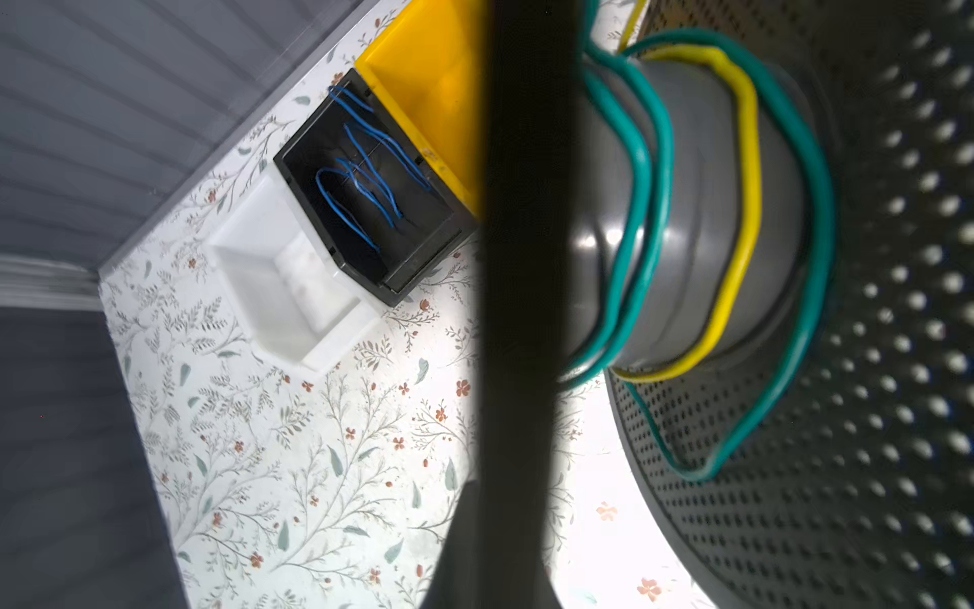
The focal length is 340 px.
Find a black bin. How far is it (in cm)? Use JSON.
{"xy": [441, 231], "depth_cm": 32.5}
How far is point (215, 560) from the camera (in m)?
0.43
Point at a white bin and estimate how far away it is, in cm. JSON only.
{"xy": [306, 311], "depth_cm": 41.4}
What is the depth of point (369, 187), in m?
0.40
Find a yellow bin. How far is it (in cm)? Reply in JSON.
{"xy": [421, 66], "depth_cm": 35.8}
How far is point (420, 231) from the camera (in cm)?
37.8
